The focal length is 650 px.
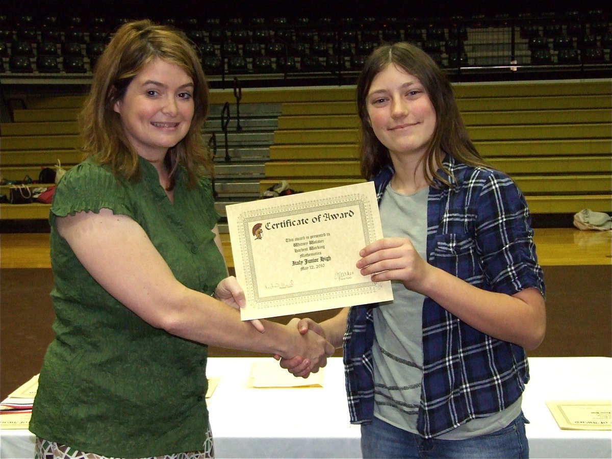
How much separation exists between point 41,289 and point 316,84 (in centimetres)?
730

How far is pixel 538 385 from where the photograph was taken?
6.72 ft

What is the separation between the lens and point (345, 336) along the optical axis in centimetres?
158

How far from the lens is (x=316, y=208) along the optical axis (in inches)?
56.6

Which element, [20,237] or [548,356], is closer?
[548,356]

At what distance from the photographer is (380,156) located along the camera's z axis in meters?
1.67

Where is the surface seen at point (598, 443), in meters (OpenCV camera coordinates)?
(0.76, 0.55, 1.69)

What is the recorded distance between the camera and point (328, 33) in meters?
12.7

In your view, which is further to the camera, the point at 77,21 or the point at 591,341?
the point at 77,21

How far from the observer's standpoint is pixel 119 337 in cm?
143

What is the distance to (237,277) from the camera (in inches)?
57.7

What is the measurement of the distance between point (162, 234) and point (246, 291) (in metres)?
0.23

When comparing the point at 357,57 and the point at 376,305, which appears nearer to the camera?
the point at 376,305

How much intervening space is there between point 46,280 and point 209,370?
4.68m

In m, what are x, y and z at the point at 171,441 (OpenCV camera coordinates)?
(-0.31, 0.48, 1.48)

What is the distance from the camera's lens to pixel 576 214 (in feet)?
29.0

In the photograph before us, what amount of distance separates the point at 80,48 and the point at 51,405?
1193 cm

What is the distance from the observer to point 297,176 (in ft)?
34.2

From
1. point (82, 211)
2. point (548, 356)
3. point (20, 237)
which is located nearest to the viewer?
point (82, 211)

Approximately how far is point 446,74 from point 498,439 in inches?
33.7

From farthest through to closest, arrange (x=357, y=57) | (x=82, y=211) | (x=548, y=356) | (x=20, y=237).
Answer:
(x=357, y=57) > (x=20, y=237) > (x=548, y=356) > (x=82, y=211)

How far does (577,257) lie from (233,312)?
20.1ft

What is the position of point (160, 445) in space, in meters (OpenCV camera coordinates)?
(-0.33, 0.49, 1.47)
